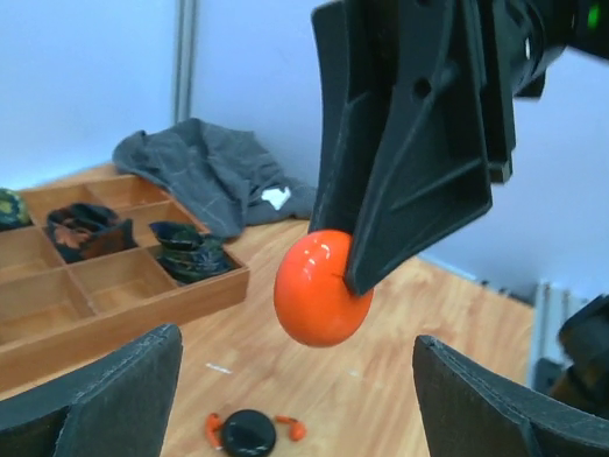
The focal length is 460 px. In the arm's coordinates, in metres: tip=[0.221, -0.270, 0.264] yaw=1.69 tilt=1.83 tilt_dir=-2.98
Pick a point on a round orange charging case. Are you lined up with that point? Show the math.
Round orange charging case: at (318, 311)
Going straight down, the gripper lands: below the picture
Error right in the picture ~ 0.010 m
Error up in the picture ~ 0.026 m
Picture right, in the arm's axes = (cos(yaw), sin(yaw)) = (cos(1.69), sin(1.69)) = (-0.119, 0.993)
Picture up, in the arm's axes = (-sin(yaw), cos(yaw)) = (-0.993, -0.119)
Move = error right * picture right + error up * picture up = 0.010 * (-0.119, 0.993) + 0.026 * (-0.993, -0.119) = (-0.027, 0.007) m
Goal = tip + move = (0.221, -0.270) + (-0.027, 0.007) = (0.194, -0.263) m
Distance to move = sqrt((-0.027)**2 + 0.007**2) = 0.028 m
Lined up (within 0.02 m)? 0.028 >= 0.02, so no
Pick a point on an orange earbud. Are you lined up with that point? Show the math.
Orange earbud: at (297, 430)
Going straight down, the gripper lands: below the picture
Error right in the picture ~ 0.042 m
Error up in the picture ~ 0.149 m
Picture right, in the arm's axes = (cos(yaw), sin(yaw)) = (cos(1.69), sin(1.69)) = (-0.119, 0.993)
Picture up, in the arm's axes = (-sin(yaw), cos(yaw)) = (-0.993, -0.119)
Move = error right * picture right + error up * picture up = 0.042 * (-0.119, 0.993) + 0.149 * (-0.993, -0.119) = (-0.153, 0.024) m
Goal = tip + move = (0.221, -0.270) + (-0.153, 0.024) = (0.068, -0.246) m
Distance to move = sqrt((-0.153)**2 + 0.024**2) = 0.155 m
Lined up (within 0.02 m)? 0.155 >= 0.02, so no
